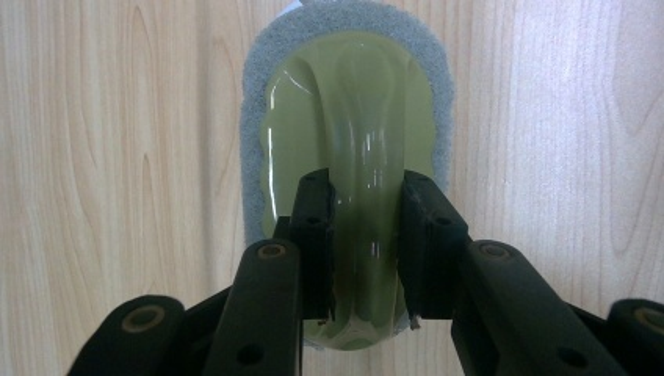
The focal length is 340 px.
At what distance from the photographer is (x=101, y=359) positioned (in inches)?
1.94

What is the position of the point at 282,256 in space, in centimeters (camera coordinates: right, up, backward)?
(-1.0, -1.4, -7.1)

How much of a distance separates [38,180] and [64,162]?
0.108 feet

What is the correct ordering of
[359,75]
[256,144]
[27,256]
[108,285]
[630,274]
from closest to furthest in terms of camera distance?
[359,75], [256,144], [630,274], [108,285], [27,256]

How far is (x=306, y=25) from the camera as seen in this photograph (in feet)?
0.388

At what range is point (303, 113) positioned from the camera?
4.40 inches

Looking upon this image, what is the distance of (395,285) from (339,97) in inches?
2.23

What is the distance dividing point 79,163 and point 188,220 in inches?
4.03

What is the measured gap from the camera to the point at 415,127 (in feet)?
0.381

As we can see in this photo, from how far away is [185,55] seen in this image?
8.55 inches

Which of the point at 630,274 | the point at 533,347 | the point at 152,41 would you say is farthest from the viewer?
the point at 152,41

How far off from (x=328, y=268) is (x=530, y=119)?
14.5cm

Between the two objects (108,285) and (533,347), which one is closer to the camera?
(533,347)

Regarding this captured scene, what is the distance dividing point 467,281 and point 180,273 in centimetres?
21.8

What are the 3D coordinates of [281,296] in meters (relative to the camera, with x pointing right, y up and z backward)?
(-0.009, -0.019, -0.060)

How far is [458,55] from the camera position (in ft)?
0.572

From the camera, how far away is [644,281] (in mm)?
163

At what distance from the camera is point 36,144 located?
0.261 meters

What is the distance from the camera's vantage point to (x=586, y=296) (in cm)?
17.0

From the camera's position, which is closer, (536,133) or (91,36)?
(536,133)

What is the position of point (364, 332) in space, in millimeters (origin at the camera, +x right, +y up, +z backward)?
(10, -43, -101)

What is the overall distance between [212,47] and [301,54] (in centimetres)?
13.4
